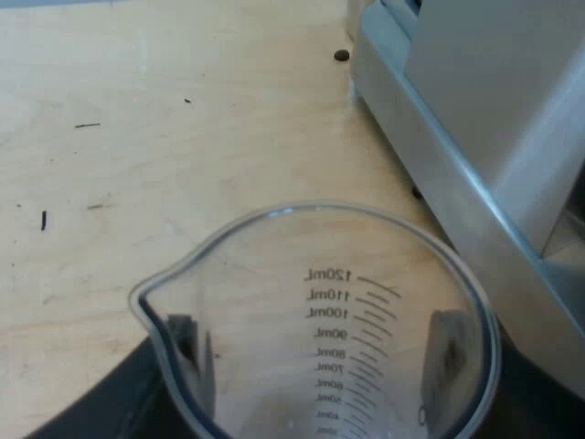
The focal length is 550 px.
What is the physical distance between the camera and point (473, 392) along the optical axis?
9.1 centimetres

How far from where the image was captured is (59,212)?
0.833 feet

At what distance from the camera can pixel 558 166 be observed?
0.170m

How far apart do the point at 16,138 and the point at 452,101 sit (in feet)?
0.710

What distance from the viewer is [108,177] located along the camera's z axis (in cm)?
27.2

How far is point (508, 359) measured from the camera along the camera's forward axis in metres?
0.094

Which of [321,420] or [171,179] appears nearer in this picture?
[321,420]

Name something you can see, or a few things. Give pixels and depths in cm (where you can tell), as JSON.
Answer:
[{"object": "single coffee bean", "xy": [342, 55], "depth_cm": 36.1}, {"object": "clear measuring glass", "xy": [319, 302]}]

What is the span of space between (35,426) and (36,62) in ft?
0.773

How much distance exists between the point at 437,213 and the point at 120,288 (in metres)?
0.136

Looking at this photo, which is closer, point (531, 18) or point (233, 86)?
point (531, 18)

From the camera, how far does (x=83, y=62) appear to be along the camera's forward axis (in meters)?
0.339

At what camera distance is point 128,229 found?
250 millimetres

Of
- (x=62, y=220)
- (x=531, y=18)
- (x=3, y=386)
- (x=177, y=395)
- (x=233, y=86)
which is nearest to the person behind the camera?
(x=177, y=395)

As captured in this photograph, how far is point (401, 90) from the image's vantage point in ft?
0.833

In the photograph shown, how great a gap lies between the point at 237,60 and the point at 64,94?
10.5 cm

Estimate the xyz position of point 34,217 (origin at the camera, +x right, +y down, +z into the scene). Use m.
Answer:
(-0.119, -0.007, 0.251)

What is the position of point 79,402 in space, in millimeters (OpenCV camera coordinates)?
(-32, 25, 82)
